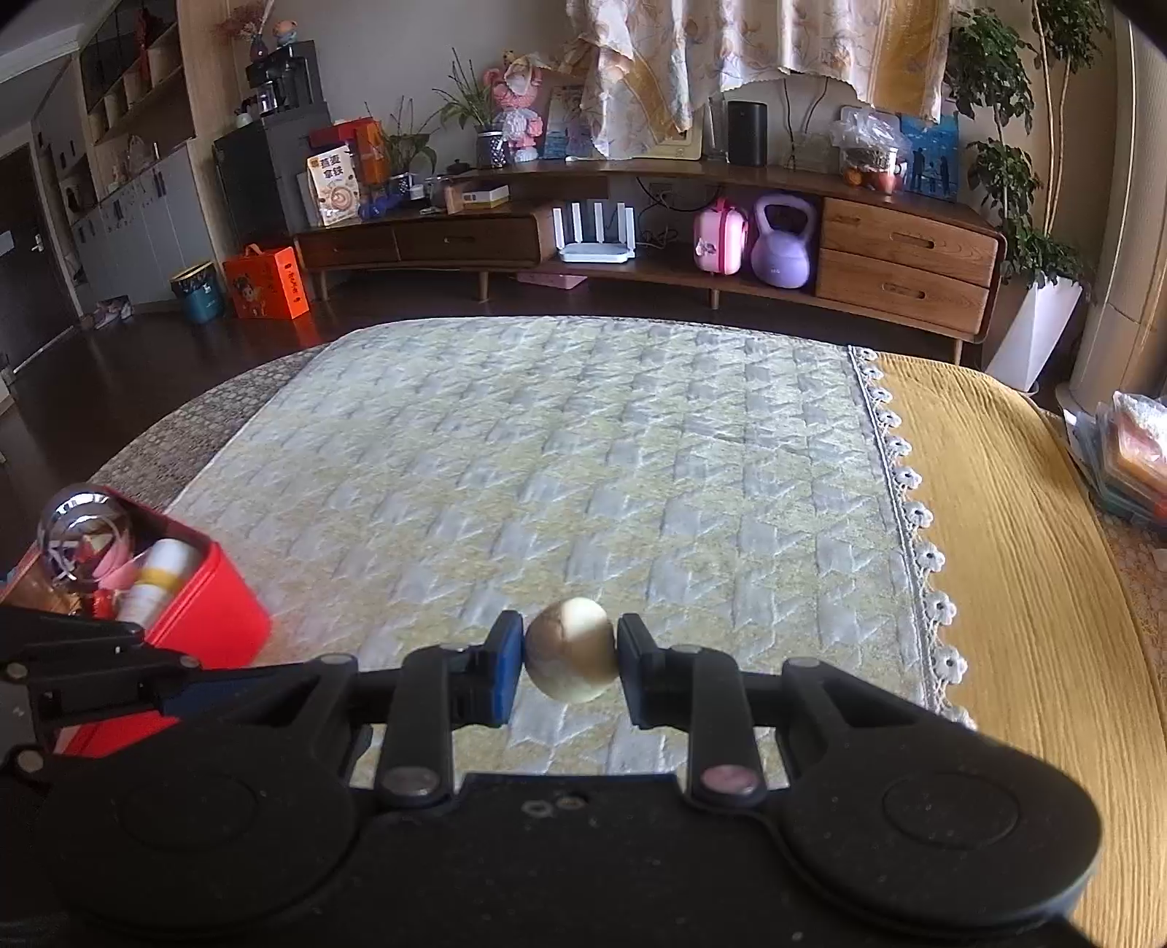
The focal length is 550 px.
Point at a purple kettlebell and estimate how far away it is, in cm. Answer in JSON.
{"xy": [782, 241], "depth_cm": 128.5}
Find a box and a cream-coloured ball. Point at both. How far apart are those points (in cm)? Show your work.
Box: pixel (212, 613), depth ≈ 21.8 cm
Cream-coloured ball: pixel (571, 650), depth ≈ 13.5 cm
Difference in the image plane ≈ 17.6 cm
Depth difference = 21.8 - 13.5 = 8.3 cm
Distance = sqrt(difference in the image plane^2 + depth difference^2) = sqrt(17.6^2 + 8.3^2) = 19.5 cm
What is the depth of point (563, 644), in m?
0.136
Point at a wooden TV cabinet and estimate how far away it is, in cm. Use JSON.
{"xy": [900, 241], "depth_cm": 110.9}
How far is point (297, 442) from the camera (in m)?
0.395
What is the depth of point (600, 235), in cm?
163.5
